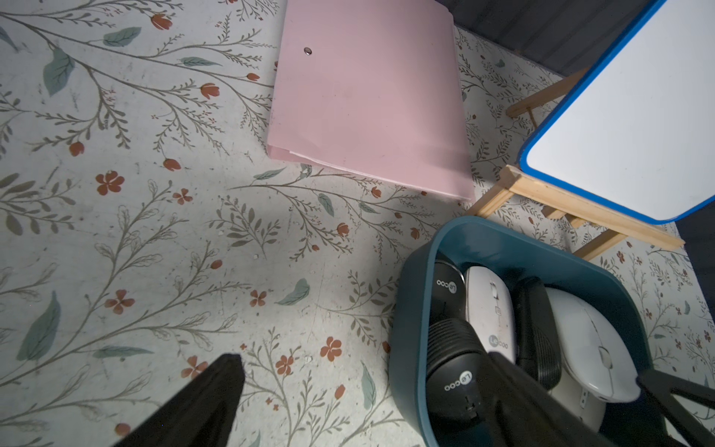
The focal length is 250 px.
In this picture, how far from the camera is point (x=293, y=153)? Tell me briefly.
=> In this image, the depth of point (x=293, y=153) is roughly 22 cm.
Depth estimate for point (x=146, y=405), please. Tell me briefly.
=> The z-distance from the camera to point (x=146, y=405) is 15 cm.
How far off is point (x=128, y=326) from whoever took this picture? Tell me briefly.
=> The estimated depth of point (x=128, y=326) from the camera is 16 cm.
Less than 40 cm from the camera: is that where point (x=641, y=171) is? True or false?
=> true
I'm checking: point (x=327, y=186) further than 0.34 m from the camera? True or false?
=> false
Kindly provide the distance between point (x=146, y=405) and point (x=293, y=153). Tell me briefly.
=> The 3D distance between point (x=146, y=405) and point (x=293, y=153) comes to 19 cm.
